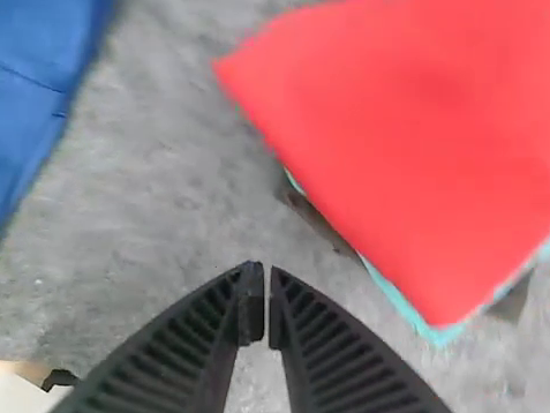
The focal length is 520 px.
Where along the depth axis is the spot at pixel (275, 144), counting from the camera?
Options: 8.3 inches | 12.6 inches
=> 8.3 inches
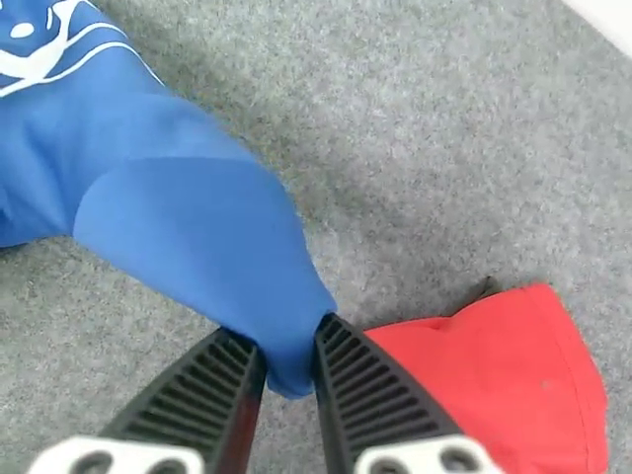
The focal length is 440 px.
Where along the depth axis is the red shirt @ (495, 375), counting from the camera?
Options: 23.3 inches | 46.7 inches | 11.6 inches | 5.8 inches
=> 11.6 inches
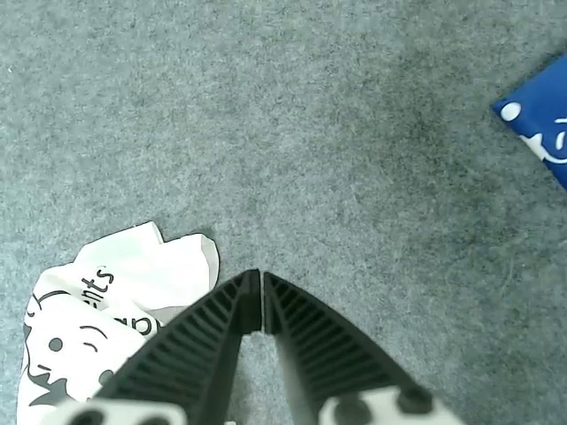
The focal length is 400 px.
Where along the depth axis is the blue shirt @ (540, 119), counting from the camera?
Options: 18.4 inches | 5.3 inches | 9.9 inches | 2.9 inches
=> 9.9 inches
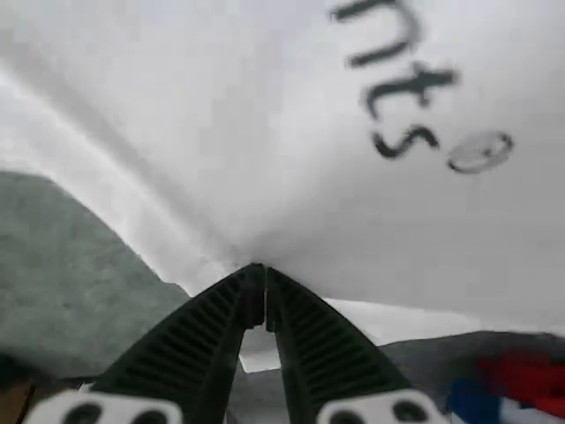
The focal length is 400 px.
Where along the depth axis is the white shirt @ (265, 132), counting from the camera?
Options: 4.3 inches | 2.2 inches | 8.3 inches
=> 4.3 inches
